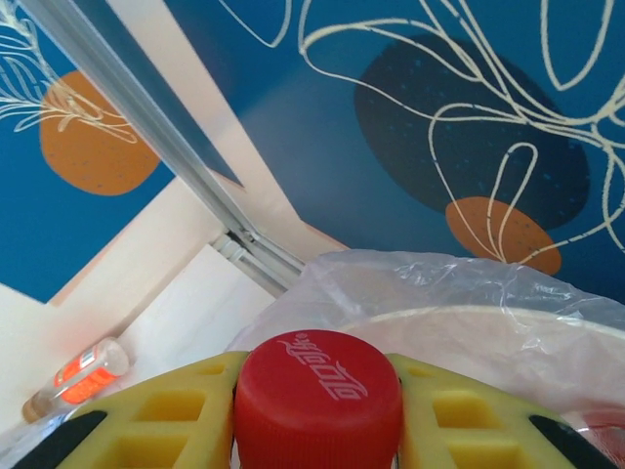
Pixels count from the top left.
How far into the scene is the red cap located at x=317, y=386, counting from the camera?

around 7.0 centimetres

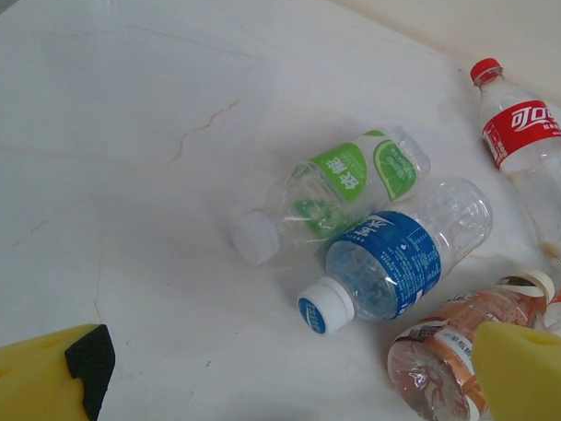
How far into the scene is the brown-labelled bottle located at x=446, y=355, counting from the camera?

around 20.5 centimetres

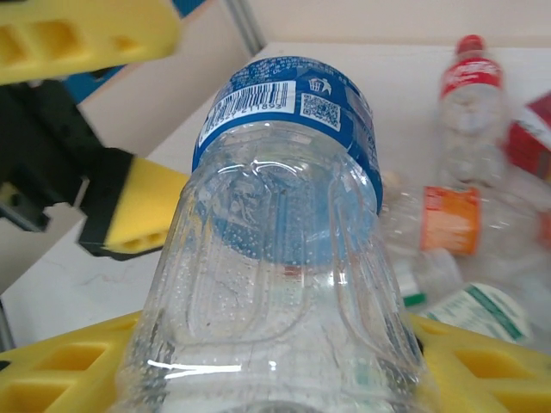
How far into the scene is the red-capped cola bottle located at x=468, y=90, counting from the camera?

around 34.6 centimetres

